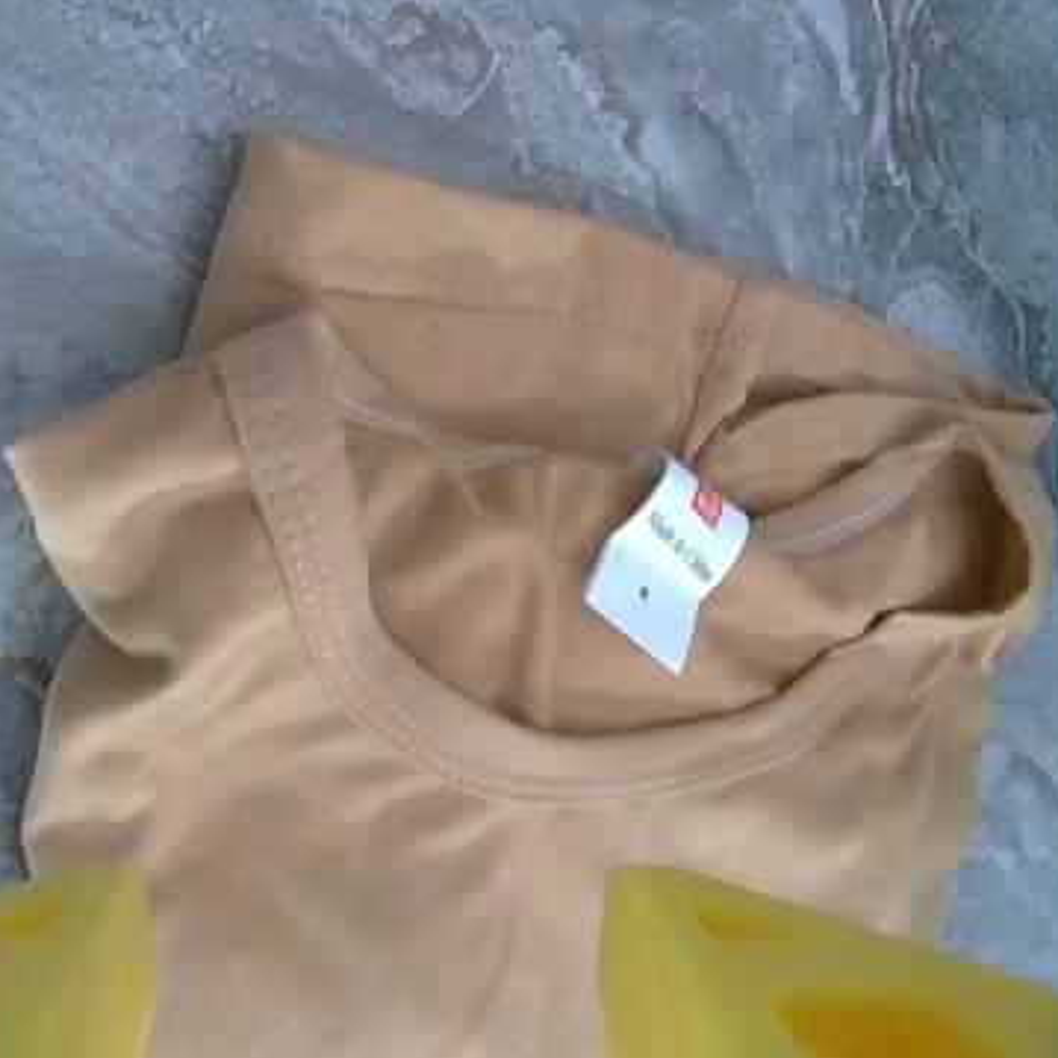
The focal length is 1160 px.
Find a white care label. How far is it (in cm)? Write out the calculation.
Position in the image: (676, 549)
Edge pixels: (628, 638), (704, 485)
Apparent span = √((704 − 628)² + (638 − 485)²) = 171 px
True span ≈ 3.0 cm
Distance from the camera = focal length × true span ÷ apparent span = 1160 × 3.0 ÷ 171 = 20.4 cm
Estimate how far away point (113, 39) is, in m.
0.154
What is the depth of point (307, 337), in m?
0.161
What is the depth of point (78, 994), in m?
0.073
